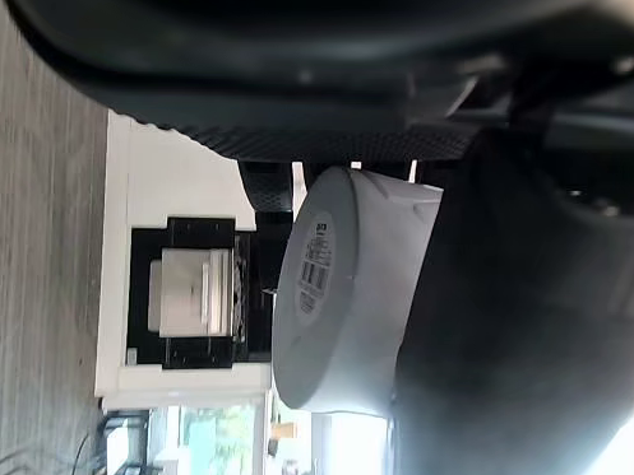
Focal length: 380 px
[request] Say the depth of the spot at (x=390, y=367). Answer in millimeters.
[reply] Roughly 74 millimeters.
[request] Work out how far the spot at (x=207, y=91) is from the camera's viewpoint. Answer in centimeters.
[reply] That's 5.5 centimeters.
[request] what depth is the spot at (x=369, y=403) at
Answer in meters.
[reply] 0.076 meters from the camera.
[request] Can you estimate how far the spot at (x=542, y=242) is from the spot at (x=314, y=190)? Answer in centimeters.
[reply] Just about 6.4 centimeters.
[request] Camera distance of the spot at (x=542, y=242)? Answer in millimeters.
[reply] 44 millimeters.
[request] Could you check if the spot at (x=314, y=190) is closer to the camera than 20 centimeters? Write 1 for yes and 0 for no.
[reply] 1
